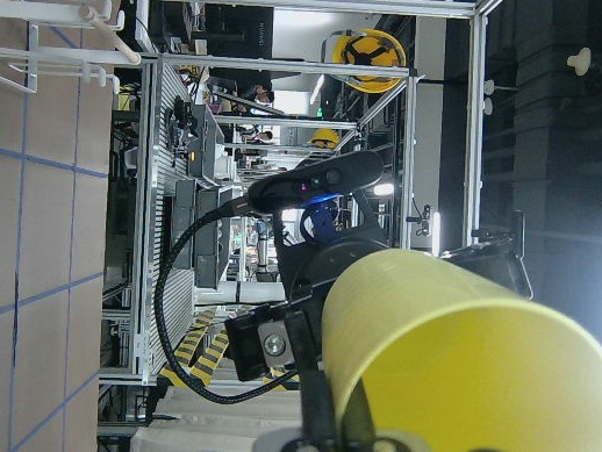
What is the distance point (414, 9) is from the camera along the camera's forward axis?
1410 millimetres

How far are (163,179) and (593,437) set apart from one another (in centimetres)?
201.7

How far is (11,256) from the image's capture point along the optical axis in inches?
32.82

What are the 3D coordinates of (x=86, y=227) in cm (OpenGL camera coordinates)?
(-47.4, -0.3, -118.2)

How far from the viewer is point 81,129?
44.16 inches

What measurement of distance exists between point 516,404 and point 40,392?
1.006 m

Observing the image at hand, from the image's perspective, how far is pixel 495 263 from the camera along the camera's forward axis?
29.0cm

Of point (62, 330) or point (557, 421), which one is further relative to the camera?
point (62, 330)

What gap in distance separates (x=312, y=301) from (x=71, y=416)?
105.4cm

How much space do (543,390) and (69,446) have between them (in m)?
1.212

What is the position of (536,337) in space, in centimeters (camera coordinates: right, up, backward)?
(6.8, -3.2, -15.8)

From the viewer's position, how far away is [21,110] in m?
0.840

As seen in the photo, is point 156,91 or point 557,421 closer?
point 557,421

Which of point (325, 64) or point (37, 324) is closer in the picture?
point (37, 324)

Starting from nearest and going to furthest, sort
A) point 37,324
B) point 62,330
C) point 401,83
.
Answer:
point 37,324 < point 62,330 < point 401,83

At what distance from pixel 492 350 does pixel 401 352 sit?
3.9 centimetres

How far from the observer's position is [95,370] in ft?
4.297

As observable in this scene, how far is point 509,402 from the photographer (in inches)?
6.85

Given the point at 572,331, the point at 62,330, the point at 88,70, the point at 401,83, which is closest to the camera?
the point at 572,331

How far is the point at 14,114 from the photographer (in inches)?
32.23

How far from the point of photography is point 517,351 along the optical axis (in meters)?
0.169

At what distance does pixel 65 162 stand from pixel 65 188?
0.053m

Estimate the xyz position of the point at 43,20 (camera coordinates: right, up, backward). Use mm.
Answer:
(-324, 259, -662)
